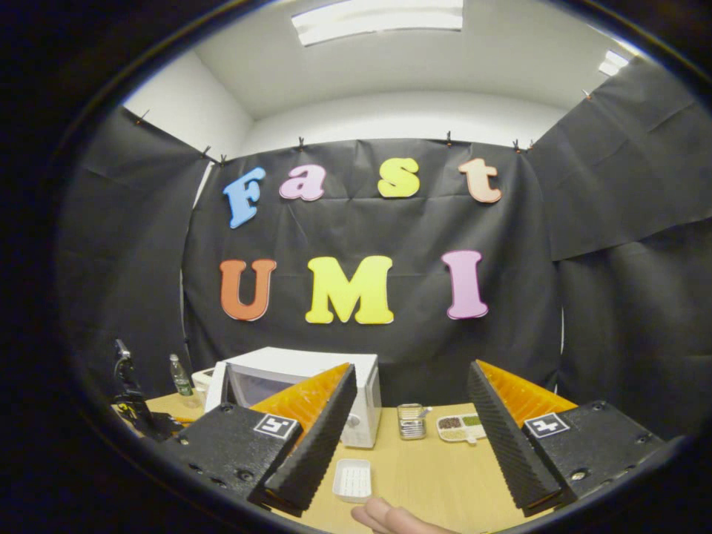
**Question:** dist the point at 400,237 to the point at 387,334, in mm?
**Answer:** Around 467 millimeters, point to point.

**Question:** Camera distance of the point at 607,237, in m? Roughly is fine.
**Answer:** It's roughly 0.46 meters from the lens.

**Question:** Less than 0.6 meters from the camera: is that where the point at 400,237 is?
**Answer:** nope

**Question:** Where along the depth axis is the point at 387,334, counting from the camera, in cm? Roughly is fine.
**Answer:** Roughly 92 centimeters from the viewpoint.

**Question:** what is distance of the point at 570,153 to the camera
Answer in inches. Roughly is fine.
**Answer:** Roughly 23 inches from the viewpoint.

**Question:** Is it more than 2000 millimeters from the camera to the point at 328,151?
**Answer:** nope

